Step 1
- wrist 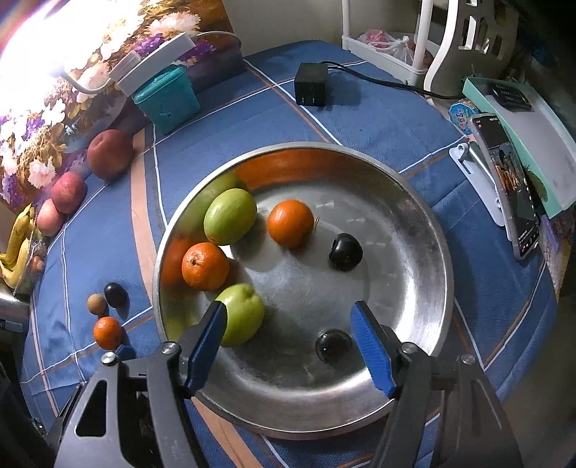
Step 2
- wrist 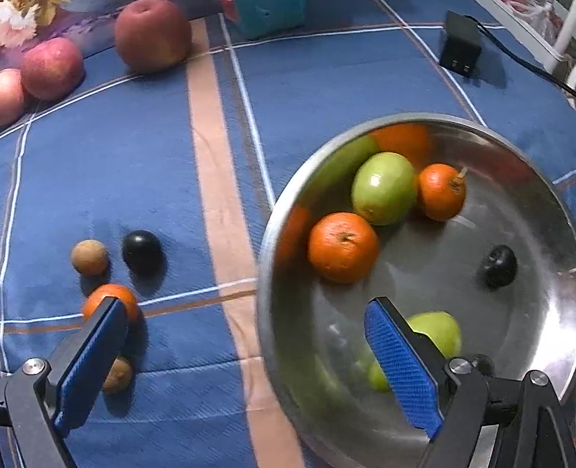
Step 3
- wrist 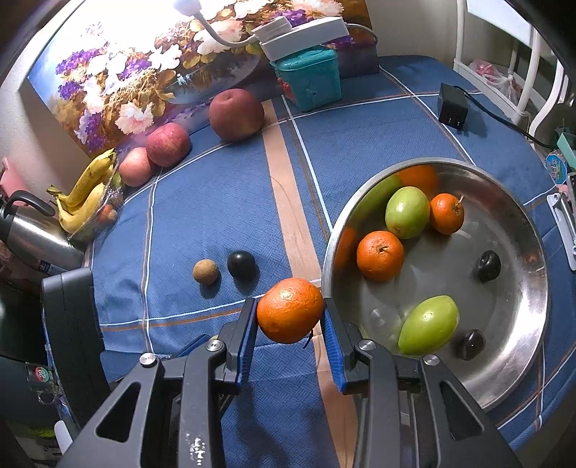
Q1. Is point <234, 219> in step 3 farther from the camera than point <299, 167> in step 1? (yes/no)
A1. yes

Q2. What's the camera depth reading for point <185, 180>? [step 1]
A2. 22.1 centimeters

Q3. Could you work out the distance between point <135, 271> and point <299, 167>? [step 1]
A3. 19.7 centimeters

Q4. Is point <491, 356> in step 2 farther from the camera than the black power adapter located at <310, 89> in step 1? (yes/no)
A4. no

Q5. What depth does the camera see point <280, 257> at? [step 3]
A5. 20.5 centimeters

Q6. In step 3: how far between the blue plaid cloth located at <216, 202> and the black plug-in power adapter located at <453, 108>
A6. 32.8 centimeters

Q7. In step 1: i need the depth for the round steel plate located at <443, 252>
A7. 13.3 centimeters

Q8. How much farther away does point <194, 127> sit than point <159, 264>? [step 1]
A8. 9.2 centimeters

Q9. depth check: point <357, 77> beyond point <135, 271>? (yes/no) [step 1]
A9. yes

